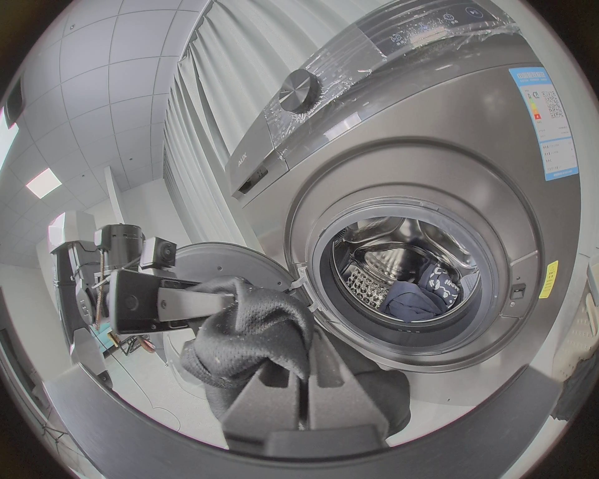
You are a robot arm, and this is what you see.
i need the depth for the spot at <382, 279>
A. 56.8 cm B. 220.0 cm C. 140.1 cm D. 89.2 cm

A.

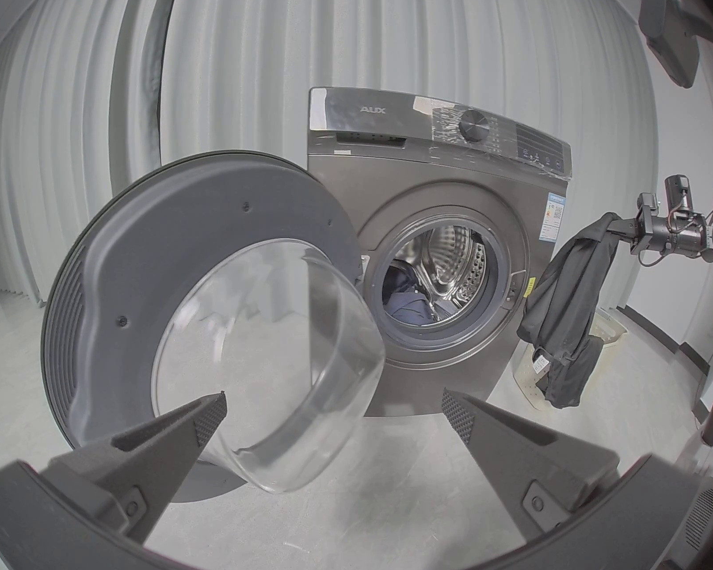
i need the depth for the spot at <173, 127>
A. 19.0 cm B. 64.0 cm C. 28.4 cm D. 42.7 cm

B.

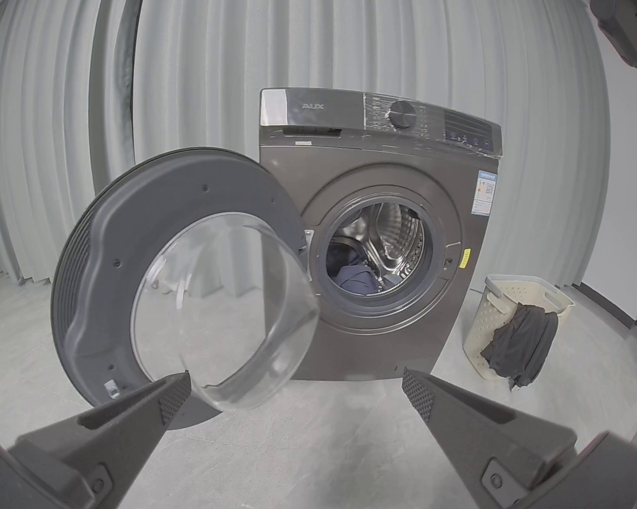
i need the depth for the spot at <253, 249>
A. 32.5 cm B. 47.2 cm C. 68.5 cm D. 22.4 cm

A.

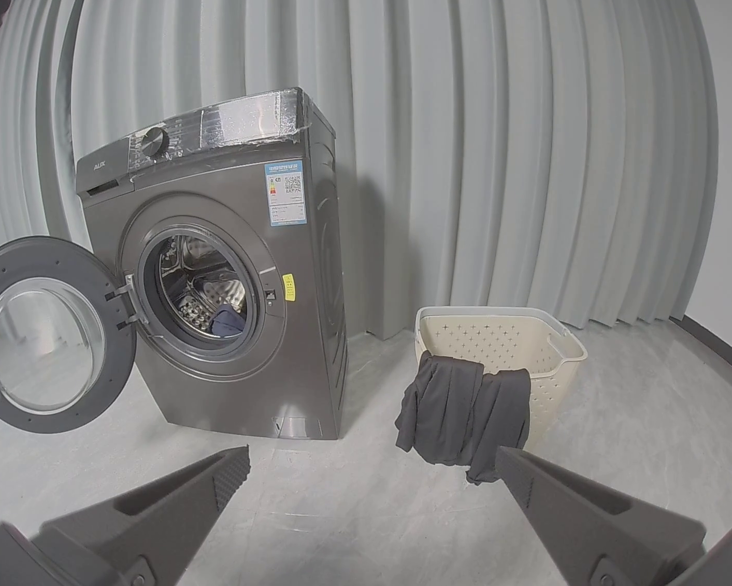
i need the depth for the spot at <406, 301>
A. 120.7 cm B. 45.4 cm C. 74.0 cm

A.

